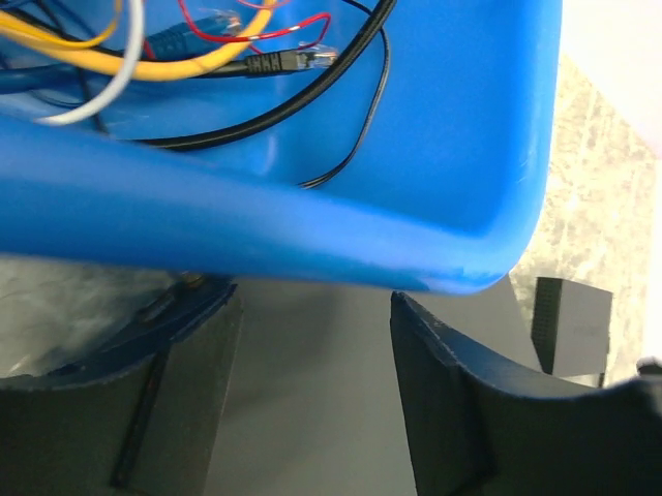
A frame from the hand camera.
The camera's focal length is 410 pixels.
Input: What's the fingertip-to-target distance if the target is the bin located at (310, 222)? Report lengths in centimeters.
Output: 6.9
